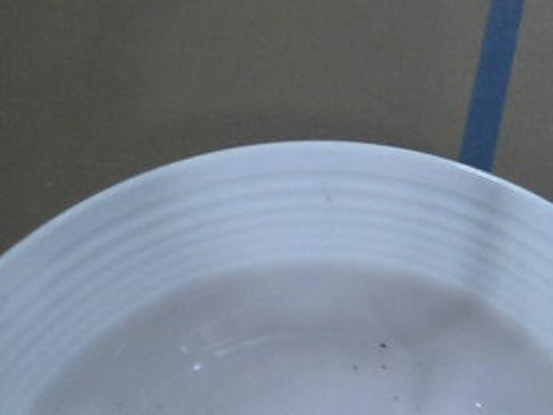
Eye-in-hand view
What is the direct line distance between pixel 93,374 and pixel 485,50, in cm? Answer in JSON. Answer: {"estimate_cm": 13.8}
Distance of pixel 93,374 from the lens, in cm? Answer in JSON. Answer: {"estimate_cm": 17.4}
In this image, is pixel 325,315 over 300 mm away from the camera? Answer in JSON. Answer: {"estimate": false}
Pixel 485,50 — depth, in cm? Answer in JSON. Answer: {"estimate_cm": 21.2}
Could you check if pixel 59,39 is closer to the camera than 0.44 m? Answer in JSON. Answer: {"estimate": true}
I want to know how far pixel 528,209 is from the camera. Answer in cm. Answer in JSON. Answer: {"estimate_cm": 16.9}
